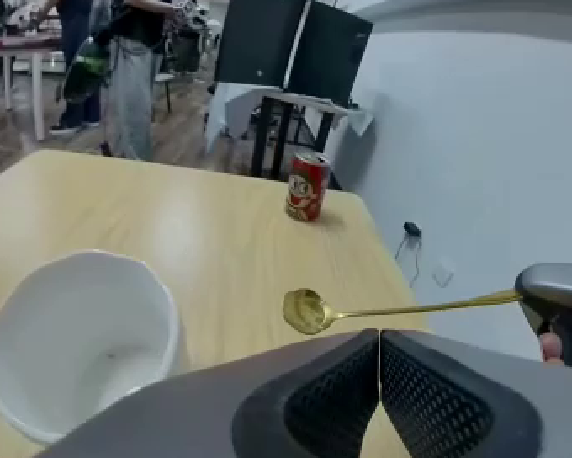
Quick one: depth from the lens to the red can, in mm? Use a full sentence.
From the lens, the red can is about 331 millimeters away.
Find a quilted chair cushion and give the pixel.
I don't see the quilted chair cushion anywhere in the frame.
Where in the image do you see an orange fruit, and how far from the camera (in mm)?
This photo doesn't show any orange fruit.
